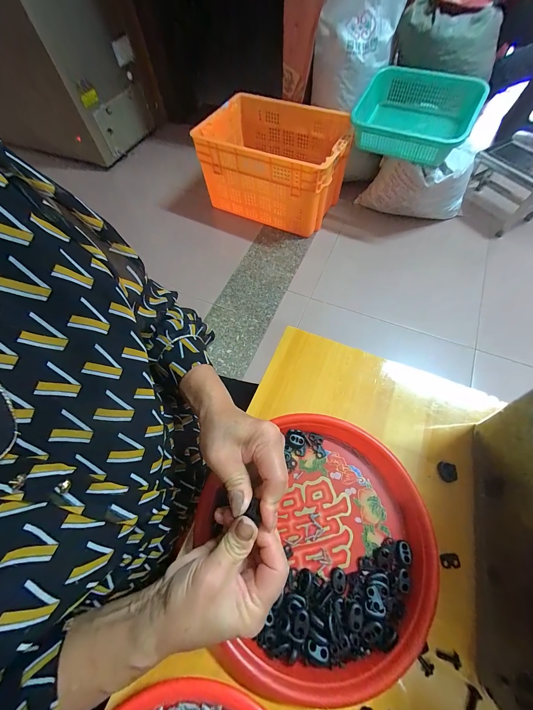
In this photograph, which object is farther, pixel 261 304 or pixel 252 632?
pixel 261 304

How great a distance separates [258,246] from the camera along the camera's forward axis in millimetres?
1212

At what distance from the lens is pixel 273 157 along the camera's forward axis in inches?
38.06

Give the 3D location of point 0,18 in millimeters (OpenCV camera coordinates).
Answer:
(-1074, -1360, 1071)

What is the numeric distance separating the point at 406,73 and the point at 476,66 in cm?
37.2

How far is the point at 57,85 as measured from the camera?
4.018 feet

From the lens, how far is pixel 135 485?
0.210 m

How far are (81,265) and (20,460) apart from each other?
13.5 cm

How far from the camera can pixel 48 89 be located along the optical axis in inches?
48.45

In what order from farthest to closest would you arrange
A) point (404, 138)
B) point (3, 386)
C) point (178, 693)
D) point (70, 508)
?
point (404, 138), point (178, 693), point (70, 508), point (3, 386)

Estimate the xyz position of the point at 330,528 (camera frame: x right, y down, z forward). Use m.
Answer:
(0.071, 0.191, 0.291)

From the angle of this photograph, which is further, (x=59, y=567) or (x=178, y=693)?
(x=178, y=693)

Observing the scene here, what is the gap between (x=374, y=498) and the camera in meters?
0.303

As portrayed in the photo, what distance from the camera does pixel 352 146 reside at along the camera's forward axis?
1.173 meters

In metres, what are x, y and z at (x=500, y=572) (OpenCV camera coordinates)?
(0.235, 0.219, 0.267)

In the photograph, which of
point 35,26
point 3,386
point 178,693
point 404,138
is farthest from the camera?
point 35,26

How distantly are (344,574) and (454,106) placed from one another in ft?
5.264

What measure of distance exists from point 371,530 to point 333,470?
0.069 m

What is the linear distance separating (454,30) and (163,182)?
4.656ft

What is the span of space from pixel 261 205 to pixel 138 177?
0.853m

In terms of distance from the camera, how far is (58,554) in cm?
17.4

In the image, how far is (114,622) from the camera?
20.8cm

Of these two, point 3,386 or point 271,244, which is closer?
point 3,386
